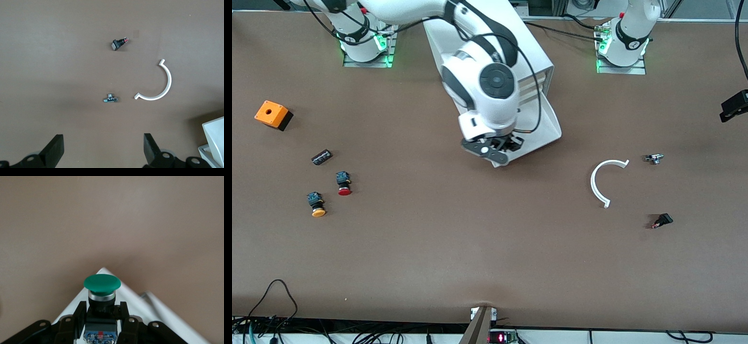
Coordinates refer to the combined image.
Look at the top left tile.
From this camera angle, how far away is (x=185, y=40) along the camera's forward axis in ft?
1.744

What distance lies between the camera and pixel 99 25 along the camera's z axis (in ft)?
1.781

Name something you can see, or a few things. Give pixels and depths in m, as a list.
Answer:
- white curved strip (169, 82): 0.548 m
- small metal fitting (111, 99): 0.573 m

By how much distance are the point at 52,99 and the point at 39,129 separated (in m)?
0.165

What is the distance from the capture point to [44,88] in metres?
0.601

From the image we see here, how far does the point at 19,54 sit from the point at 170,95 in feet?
2.207

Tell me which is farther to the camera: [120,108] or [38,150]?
[38,150]

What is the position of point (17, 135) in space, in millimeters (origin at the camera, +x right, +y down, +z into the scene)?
(-462, 243, 646)

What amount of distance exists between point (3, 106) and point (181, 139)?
0.828 metres

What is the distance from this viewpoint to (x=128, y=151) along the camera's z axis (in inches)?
24.61

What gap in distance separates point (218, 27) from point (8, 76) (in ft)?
2.944

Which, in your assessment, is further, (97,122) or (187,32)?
(97,122)

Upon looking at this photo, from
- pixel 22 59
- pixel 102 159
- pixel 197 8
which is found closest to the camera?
pixel 197 8

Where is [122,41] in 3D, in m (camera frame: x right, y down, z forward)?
(0.037, -0.169, 0.524)

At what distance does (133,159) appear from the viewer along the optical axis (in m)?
0.631

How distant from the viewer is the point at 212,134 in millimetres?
493

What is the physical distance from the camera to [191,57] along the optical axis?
54.1 cm

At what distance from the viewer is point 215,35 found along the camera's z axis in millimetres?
521
